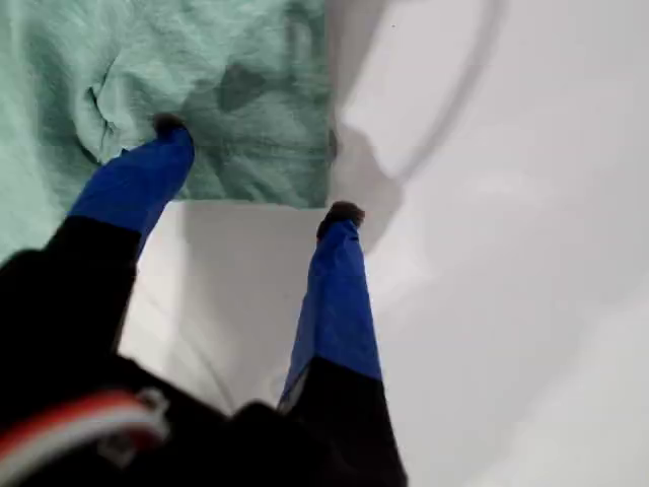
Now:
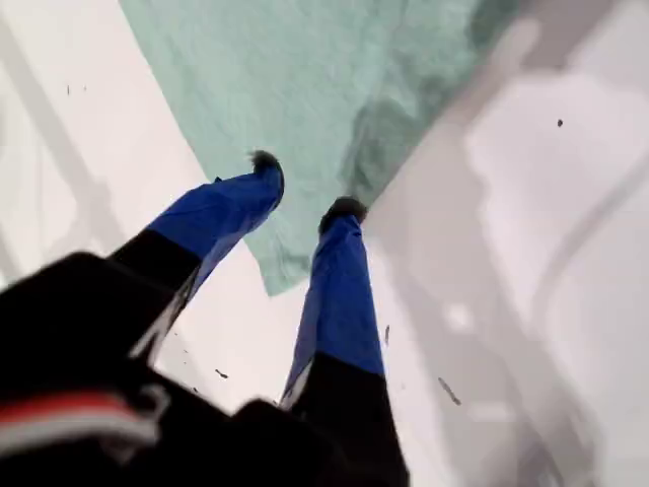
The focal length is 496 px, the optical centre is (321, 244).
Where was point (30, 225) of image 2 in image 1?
out of view
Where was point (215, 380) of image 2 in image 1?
out of view
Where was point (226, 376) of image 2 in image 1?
out of view
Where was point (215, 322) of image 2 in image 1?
out of view
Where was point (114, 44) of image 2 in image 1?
out of view
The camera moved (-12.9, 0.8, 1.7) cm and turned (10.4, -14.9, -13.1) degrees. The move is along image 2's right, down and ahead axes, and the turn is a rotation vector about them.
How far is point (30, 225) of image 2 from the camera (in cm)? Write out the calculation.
Match in image 1: out of view, so can't triangulate
Depth: about 43.4 cm
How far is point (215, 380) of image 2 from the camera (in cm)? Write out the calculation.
Match in image 1: out of view, so can't triangulate
Depth: about 35.6 cm
